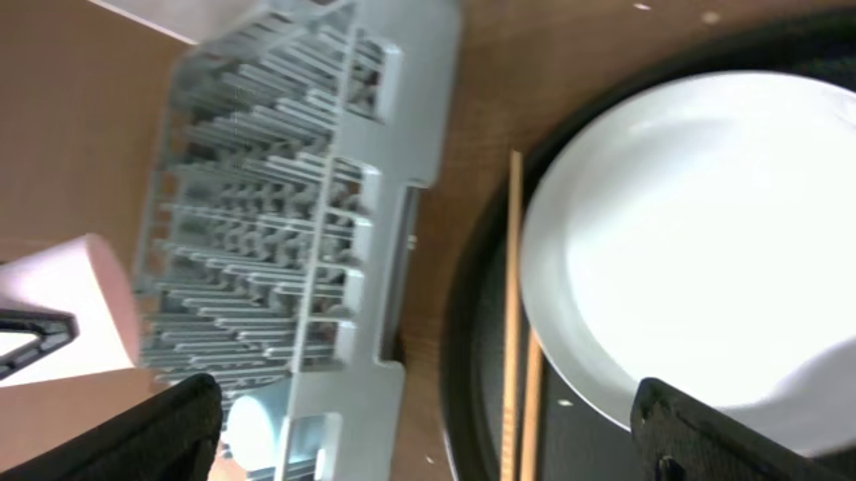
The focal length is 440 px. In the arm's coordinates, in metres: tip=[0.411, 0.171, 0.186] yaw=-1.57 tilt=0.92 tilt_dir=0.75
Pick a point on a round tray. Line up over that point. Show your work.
Round tray: at (804, 46)
Spot straight below the gripper: (662, 356)
Gap right in the image ≈ 0.076 m
Gap up in the image ≈ 0.147 m
Image right, in the arm's axes = (cos(yaw), sin(yaw)) = (cos(-1.57), sin(-1.57)) = (0.001, -1.000)
Image up, in the arm's axes = (-sin(yaw), cos(yaw)) = (1.000, 0.001)
Move = gap right × image right + gap up × image up = 0.076 × (0.001, -1.000) + 0.147 × (1.000, 0.001) = (0.147, -0.076) m
New position = tip + move = (0.411, 0.171) + (0.147, -0.076) = (0.558, 0.095) m
Distance to move = √(0.147² + (-0.076)²) = 0.165 m
Lined up to begin with (within 0.02 m)? 0.165 ≥ 0.02, so no
